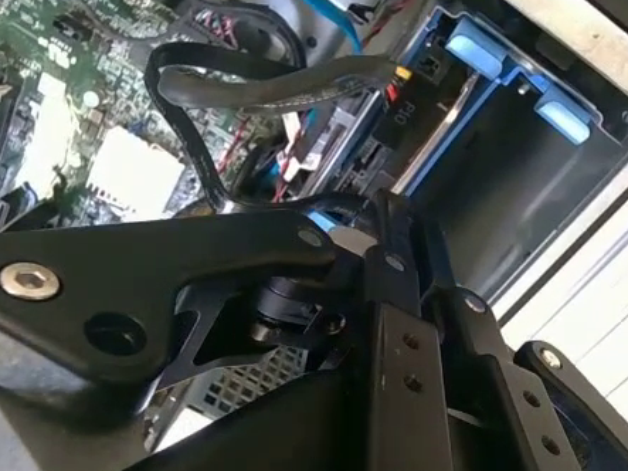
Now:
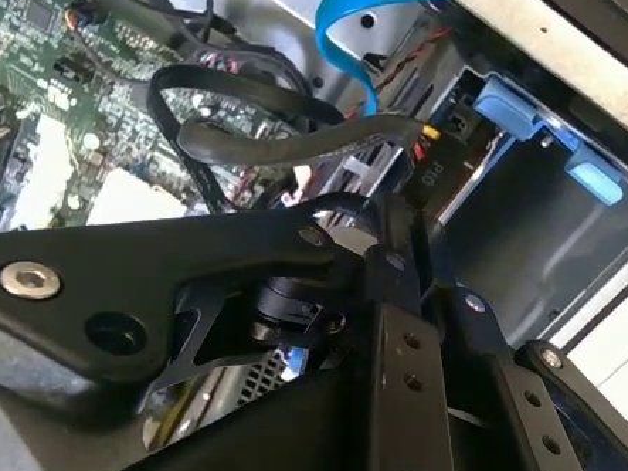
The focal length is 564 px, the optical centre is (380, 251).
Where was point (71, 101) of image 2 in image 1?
[71, 59]
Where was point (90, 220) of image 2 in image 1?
[90, 179]
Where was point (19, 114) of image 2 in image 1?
[21, 72]
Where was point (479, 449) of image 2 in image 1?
on the gripper
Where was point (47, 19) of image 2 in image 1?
out of view
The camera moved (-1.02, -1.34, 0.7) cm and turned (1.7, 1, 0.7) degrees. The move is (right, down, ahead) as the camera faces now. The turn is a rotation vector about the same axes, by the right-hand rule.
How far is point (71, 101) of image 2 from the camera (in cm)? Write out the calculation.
Match in image 1: (71, 59)
Lens distortion: small
Without the rotation = (71, 59) rotated by (-1.7, -1, -0.7) degrees = (59, 80)
Parallax in y = 80 - 101 = -21 px
Pixels from centre = 80 - 251 = -171 px
Depth = (focal length × move down - pixels from centre × move ahead) / parallax = (564 × (-1.34) - (-171) × 0.7) / (-21) = (-755.76 - (-119.7)) / (-21) = -636.06 / (-21) = 30.3 cm
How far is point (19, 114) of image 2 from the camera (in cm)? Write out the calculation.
Match in image 1: (21, 72)
Lens distortion: small
Without the rotation = (21, 72) rotated by (-1.7, -1, -0.7) degrees = (8, 93)
Parallax in y = 93 - 114 = -21 px
Pixels from centre = 93 - 251 = -158 px
Depth = (focal length × move down - pixels from centre × move ahead) / parallax = (564 × (-1.34) - (-158) × 0.7) / (-21) = (-755.76 - (-110.6)) / (-21) = -645.16 / (-21) = 30.7 cm
